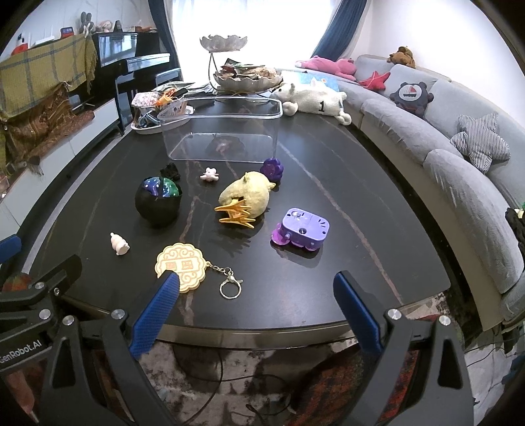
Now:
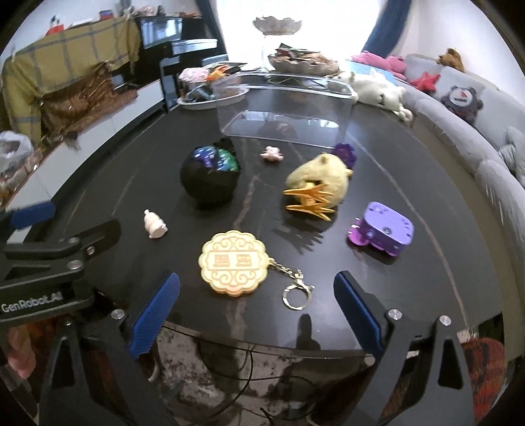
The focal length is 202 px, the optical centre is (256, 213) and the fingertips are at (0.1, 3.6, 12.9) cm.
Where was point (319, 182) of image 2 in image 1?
[242, 198]
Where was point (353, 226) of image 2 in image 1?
[275, 230]
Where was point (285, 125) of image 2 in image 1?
[223, 146]
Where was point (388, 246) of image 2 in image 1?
[306, 243]
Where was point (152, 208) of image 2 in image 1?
[115, 231]
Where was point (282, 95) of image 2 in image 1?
[225, 113]
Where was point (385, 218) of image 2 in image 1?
[301, 220]
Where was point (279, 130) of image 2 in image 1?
[218, 151]
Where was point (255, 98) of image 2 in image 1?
[200, 118]
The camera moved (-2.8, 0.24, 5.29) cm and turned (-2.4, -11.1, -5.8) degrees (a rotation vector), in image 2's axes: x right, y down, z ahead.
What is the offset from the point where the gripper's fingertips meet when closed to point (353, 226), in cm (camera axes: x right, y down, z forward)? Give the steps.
Match in image 1: (275, 230)
Lens distortion: too large to triangulate
Estimated depth ≈ 18.4 cm
Right of the camera ≈ 9.6 cm
Down from the camera ≈ 1.3 cm
From the fingertips = (right, down, depth) − fingertips = (9.6, 1.3, 18.4) − (0.1, 3.6, 12.9) = (9.5, -2.3, 5.5) cm
Is that point where the fingertips would close? no
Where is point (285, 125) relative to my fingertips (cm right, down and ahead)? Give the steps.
Match in image 1: (223, 146)
Lens distortion: too large to triangulate
Estimated depth ≈ 29.8 cm
Right of the camera ≈ 4.5 cm
Down from the camera ≈ -13.9 cm
From the fingertips = (right, down, depth) − fingertips = (4.5, -13.9, 29.8) − (0.1, 3.6, 12.9) = (4.4, -17.5, 16.9) cm
Is that point where the fingertips would close? no
